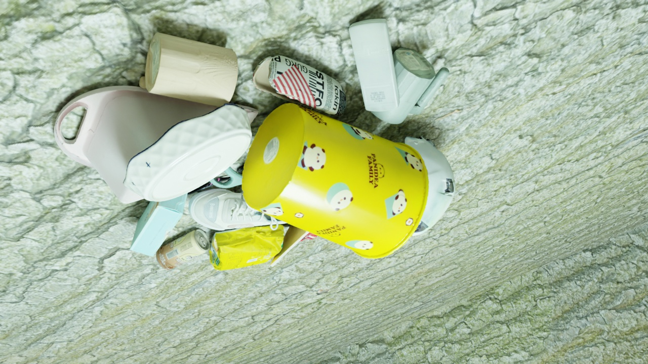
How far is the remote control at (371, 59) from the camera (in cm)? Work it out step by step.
Edges: (366, 19), (384, 111)
Actual size across the view ≈ 14.8 cm
Size in the image = √((384 - 366)² + (111 - 19)²) = 94 px
Focal length ≈ 460 px
Distance from the camera = focal length · actual size / size in the image = 460 · 14.8 / 94 = 72.4 cm
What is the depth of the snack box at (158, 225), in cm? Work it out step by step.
Edges: (186, 194), (145, 255)
Actual size across the view ≈ 14.5 cm
Size in the image = √((186 - 145)² + (255 - 194)²) = 73 px
Distance from the camera = focal length · actual size / size in the image = 460 · 14.5 / 73 = 91.4 cm
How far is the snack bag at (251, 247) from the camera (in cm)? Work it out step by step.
Edges: (208, 251), (283, 240)
Actual size across the view ≈ 18.0 cm
Size in the image = √((283 - 208)² + (251 - 240)²) = 76 px
Distance from the camera = focal length · actual size / size in the image = 460 · 18.0 / 76 = 108.9 cm
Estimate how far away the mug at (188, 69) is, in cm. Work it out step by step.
Edges: (146, 60), (237, 81)
Actual size across the view ≈ 13.1 cm
Size in the image = √((237 - 146)² + (81 - 60)²) = 93 px
Distance from the camera = focal length · actual size / size in the image = 460 · 13.1 / 93 = 64.8 cm
